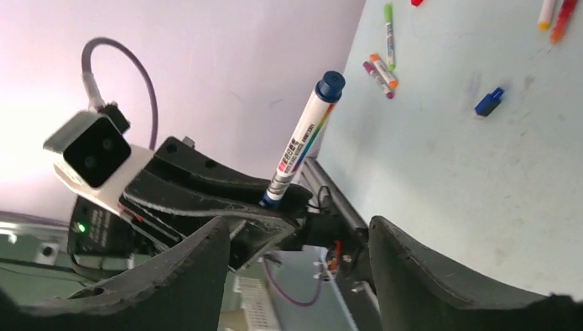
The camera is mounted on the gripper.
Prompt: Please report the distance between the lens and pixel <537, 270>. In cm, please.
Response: 30.3

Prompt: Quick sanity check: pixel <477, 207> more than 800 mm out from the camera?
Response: No

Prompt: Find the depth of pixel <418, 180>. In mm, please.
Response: 488

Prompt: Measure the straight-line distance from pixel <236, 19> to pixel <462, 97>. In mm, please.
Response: 549

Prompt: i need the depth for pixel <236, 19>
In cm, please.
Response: 80.4

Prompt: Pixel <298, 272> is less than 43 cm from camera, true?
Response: No

